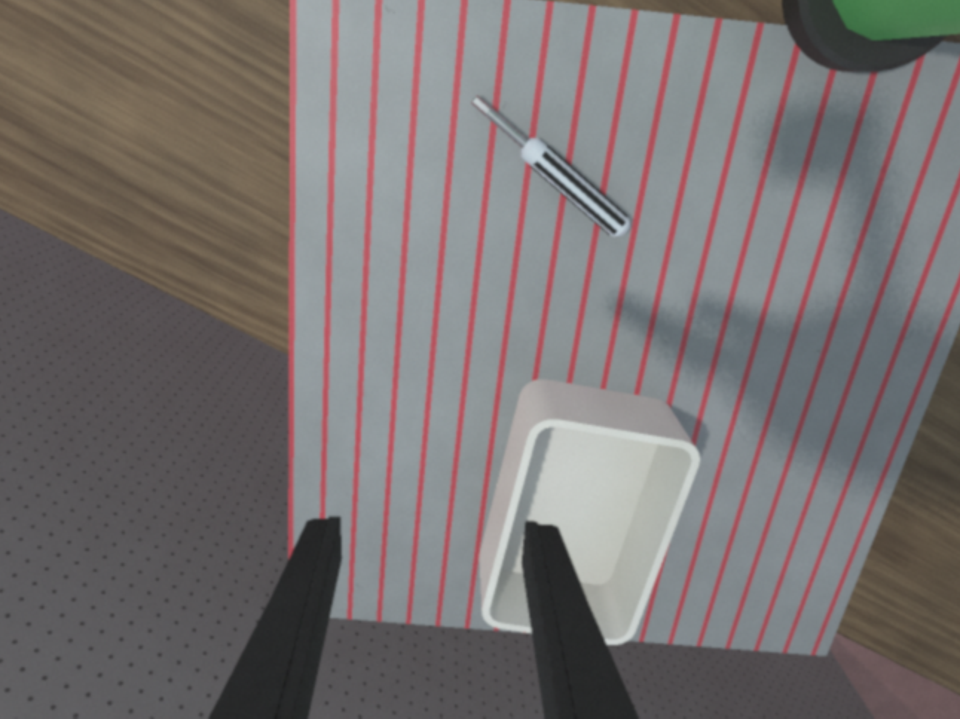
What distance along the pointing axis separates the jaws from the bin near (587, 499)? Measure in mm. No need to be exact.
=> 270 millimeters forward.
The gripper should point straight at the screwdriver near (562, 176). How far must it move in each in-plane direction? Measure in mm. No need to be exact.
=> 67 millimeters to the right and 24 millimeters up, then it's aligned.
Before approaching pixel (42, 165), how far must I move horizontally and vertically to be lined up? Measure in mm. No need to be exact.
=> 231 millimeters to the left and 27 millimeters up should do it.
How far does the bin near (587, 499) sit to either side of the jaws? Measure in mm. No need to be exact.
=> 100 millimeters to the right, approximately.
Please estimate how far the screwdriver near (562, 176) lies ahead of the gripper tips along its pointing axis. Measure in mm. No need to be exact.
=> 263 millimeters or so.
